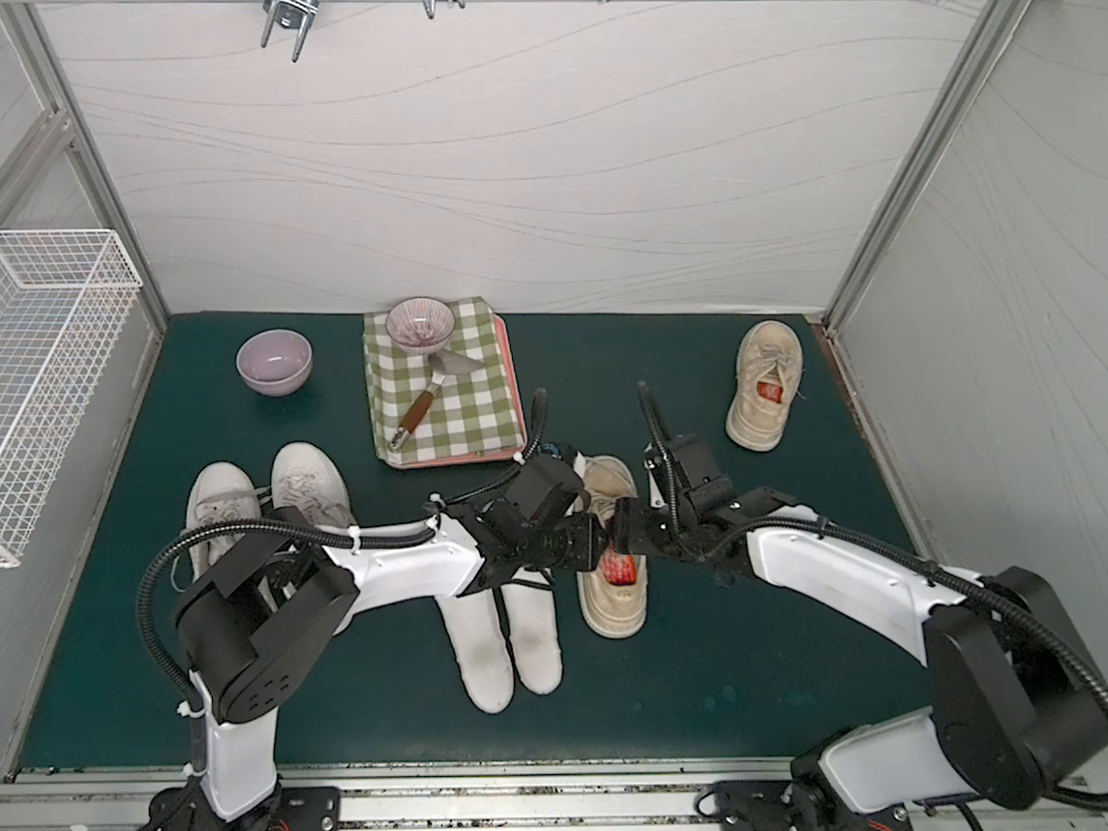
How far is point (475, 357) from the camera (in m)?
1.18
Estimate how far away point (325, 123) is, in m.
0.98
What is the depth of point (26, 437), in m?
0.62
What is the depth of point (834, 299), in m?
1.23
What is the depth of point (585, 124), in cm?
99.1
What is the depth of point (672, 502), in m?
0.74
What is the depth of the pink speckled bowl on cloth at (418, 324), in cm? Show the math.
True size ≈ 11.9 cm
Edge pixels: (382, 324), (454, 324)
Size in pixels = 454 - 382 = 72 px
Focal length ≈ 710 px
Depth = focal length · true size / size in pixels = 710 · 11.9 / 72 = 117.3 cm
